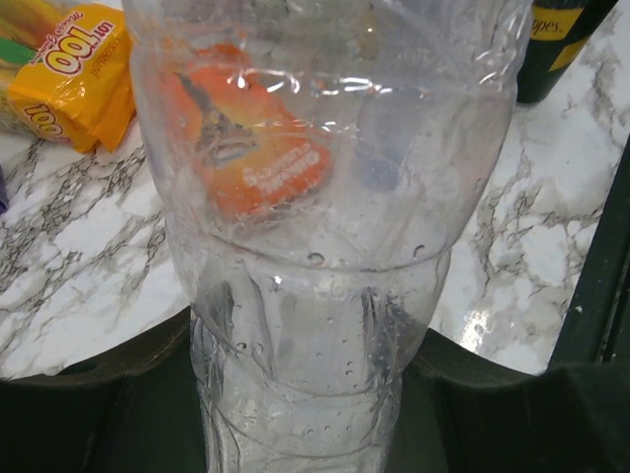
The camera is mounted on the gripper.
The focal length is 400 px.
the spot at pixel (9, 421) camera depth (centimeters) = 5
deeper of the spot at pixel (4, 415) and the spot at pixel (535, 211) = spot at pixel (535, 211)
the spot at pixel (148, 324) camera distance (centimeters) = 29
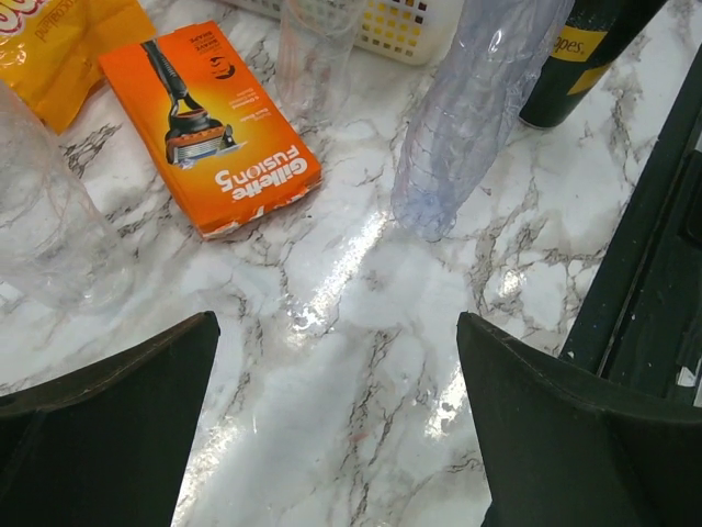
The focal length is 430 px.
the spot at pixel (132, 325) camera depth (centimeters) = 28
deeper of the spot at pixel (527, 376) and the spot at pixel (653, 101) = spot at pixel (653, 101)
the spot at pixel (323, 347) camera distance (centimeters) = 29
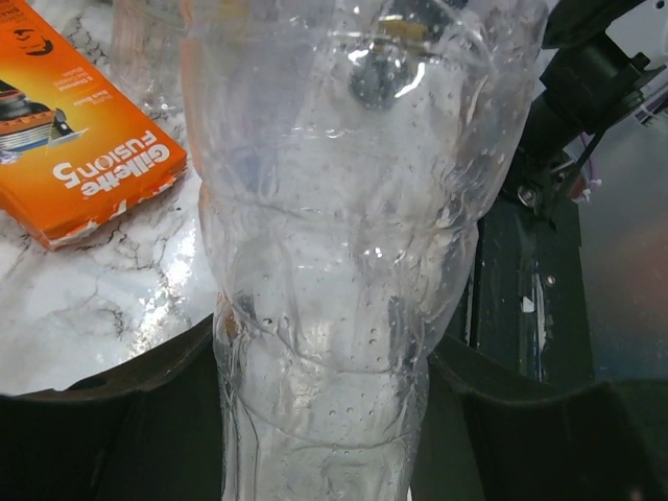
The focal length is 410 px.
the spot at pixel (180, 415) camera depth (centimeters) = 8
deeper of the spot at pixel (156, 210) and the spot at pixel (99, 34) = spot at pixel (99, 34)
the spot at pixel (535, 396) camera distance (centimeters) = 7
